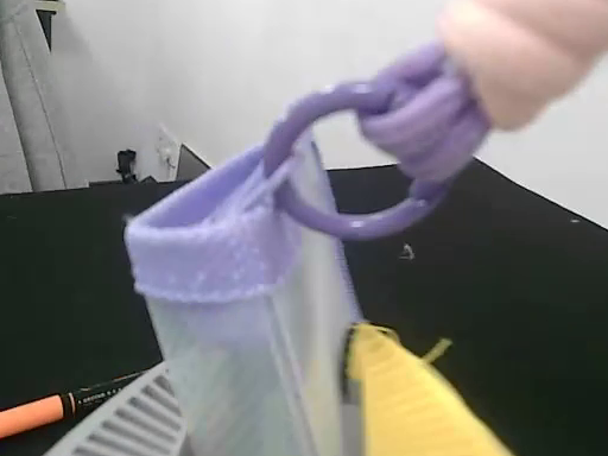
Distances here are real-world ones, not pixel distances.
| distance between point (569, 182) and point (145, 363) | 61.6 centimetres |
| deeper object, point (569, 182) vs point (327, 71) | Point (327, 71) |
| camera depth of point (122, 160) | 181.3 centimetres |
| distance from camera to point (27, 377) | 29.0 centimetres |
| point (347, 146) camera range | 106.3 centimetres |
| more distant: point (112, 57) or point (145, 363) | Point (112, 57) |
